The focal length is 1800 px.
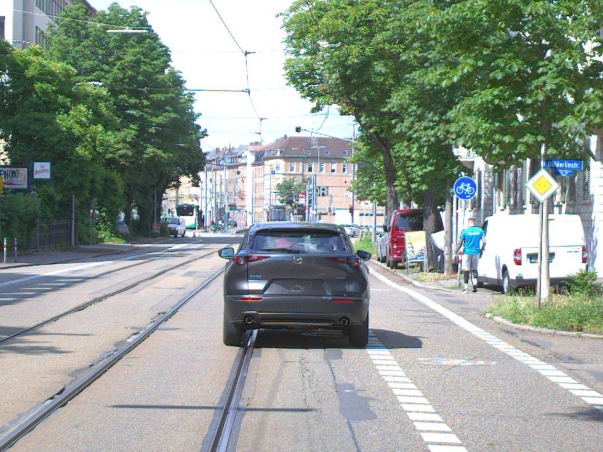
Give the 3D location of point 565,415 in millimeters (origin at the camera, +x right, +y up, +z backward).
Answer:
(2241, -1597, -15229)

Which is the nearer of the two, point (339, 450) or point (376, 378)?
point (339, 450)

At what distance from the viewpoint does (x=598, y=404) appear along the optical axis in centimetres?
1628

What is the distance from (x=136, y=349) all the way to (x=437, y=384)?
16.6ft

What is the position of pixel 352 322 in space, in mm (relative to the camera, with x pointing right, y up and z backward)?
(598, -1122, -20998)

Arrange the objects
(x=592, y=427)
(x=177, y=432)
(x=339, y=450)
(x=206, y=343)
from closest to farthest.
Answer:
(x=339, y=450), (x=177, y=432), (x=592, y=427), (x=206, y=343)

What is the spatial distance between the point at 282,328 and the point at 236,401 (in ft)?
18.6

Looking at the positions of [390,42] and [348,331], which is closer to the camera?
[348,331]

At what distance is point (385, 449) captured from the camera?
12.3 m

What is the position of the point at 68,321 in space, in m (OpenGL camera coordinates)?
(-3.45, -1.41, -26.63)

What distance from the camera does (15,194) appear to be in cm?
6826

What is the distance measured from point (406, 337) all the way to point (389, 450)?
12681 mm

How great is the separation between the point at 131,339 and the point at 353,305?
3.54m

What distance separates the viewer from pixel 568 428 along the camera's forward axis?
1424 centimetres

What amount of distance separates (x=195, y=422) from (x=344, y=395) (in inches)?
105

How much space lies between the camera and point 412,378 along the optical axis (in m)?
18.1

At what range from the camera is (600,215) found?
169ft

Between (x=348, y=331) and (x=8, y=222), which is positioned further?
(x=8, y=222)

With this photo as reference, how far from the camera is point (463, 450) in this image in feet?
40.4

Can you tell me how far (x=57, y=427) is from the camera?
43.3 ft

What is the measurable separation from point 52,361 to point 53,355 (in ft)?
2.73

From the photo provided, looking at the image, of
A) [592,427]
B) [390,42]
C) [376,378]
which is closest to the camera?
[592,427]

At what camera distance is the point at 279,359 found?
2003 cm
